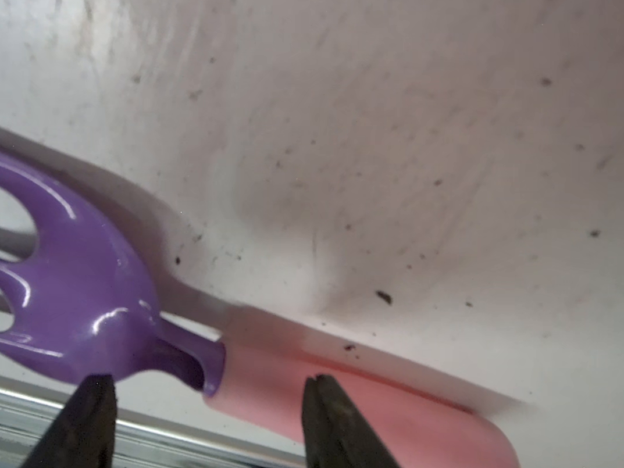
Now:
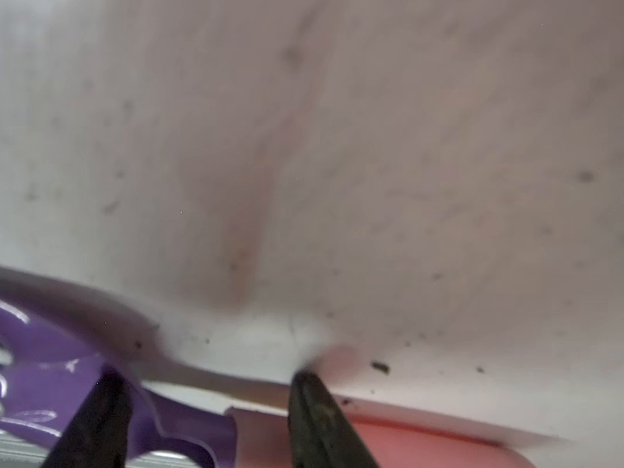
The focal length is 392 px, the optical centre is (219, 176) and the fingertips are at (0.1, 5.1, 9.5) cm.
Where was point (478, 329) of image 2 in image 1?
[468, 251]
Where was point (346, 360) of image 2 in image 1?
[355, 288]
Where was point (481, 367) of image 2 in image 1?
[470, 300]
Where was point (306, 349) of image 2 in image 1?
[322, 271]
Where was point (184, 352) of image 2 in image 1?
[215, 272]
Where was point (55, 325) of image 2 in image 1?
[107, 222]
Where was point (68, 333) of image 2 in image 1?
[115, 233]
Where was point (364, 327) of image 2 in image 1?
[374, 243]
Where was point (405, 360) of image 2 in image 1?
[406, 289]
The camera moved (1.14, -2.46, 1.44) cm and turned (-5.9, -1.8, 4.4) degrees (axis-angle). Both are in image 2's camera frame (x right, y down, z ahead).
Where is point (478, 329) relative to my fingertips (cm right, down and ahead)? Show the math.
Match in image 1: (468, 251)
Lens distortion: small
With the camera's turn undone = (468, 251) rotated by (5.9, 1.8, -4.4) degrees = (486, 191)
Parallax in y = 191 − 329 = -138 px
Pixels from centre = 191 − 176 = 15 px
Depth = (focal length × move down − pixels from centre × move ahead) ÷ parallax = (392 × (-2.46) − 15 × 1.44) ÷ (-138) = (-964.32 − 21.6) ÷ (-138) = -985.92 ÷ (-138) = 7.1 cm
Right of the camera ≈ 4.7 cm
Down from the camera ≈ 2.6 cm
From the fingertips = (right, down, depth) − fingertips = (4.7, 2.6, 7.1) − (0.1, 5.1, 9.5) = (4.6, -2.5, -2.4) cm
Would closing now pinch that exact spot? no
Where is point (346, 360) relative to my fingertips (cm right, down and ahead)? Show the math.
Match in image 1: (355, 288)
Lens distortion: small
With the camera's turn undone = (355, 288) rotated by (5.9, 1.8, -4.4) degrees = (372, 236)
Parallax in y = 236 − 360 = -124 px
Pixels from centre = 236 − 176 = 60 px
Depth = (focal length × move down − pixels from centre × move ahead) ÷ parallax = (392 × (-2.46) − 60 × 1.44) ÷ (-124) = (-964.32 − 86.4) ÷ (-124) = -1050.72 ÷ (-124) = 8.5 cm
Right of the camera ≈ 2.8 cm
Down from the camera ≈ 3.7 cm
From the fingertips = (right, down, depth) − fingertips = (2.8, 3.7, 8.5) − (0.1, 5.1, 9.5) = (2.7, -1.4, -1.0) cm
Would closing now pinch that exact spot? maybe
